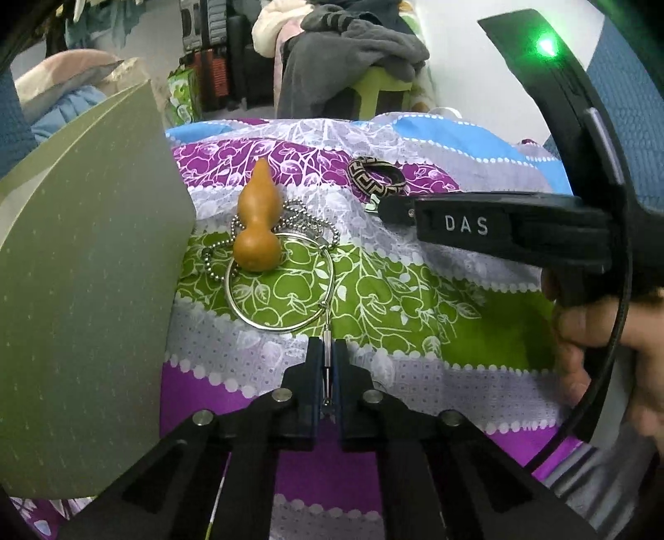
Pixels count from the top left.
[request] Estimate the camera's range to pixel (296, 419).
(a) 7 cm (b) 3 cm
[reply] a
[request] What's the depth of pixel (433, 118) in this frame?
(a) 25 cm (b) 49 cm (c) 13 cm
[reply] a
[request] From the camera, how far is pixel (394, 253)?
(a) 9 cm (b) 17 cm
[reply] b
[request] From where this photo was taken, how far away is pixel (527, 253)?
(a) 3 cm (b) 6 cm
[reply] b
